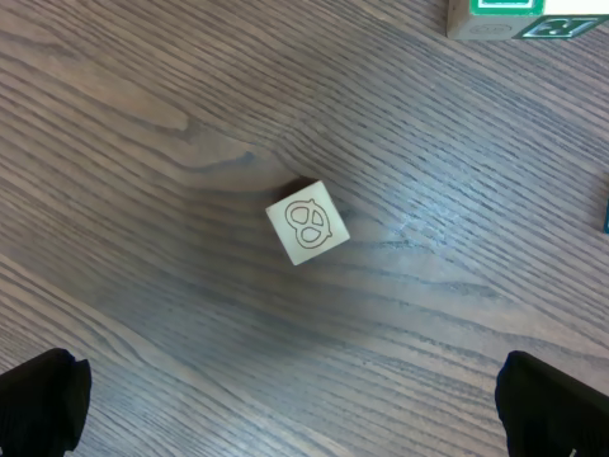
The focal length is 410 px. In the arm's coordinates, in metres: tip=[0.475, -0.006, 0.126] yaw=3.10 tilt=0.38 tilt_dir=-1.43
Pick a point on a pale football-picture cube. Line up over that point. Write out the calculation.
Pale football-picture cube: at (306, 220)
Going straight down, the gripper lands at: (293, 271)
Error right in the image ~ 0.007 m
Error up in the image ~ 0.030 m
Image right, in the arm's axes = (cos(yaw), sin(yaw)) = (cos(3.10), sin(3.10)) = (-0.999, 0.042)
Image up, in the arm's axes = (-sin(yaw), cos(yaw)) = (-0.042, -0.999)
Move = error right * image right + error up * image up = 0.007 * (-0.999, 0.042) + 0.030 * (-0.042, -0.999) = (-0.008, -0.030) m
Goal = tip + move = (0.475, -0.006) + (-0.008, -0.030) = (0.467, -0.036) m
Distance to move = sqrt((-0.008)**2 + (-0.030)**2) = 0.031 m
Lined up to begin with (within 0.02 m)? 0.031 >= 0.02, so no
